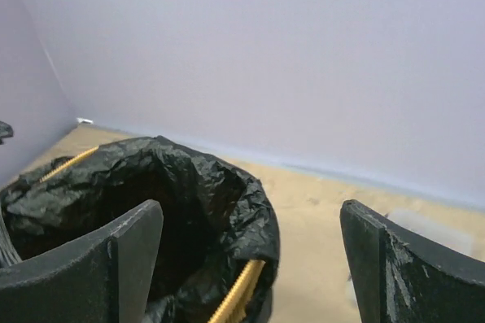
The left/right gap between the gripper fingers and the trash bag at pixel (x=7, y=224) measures 9 in to the left.
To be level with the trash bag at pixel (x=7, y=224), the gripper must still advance 4 in.
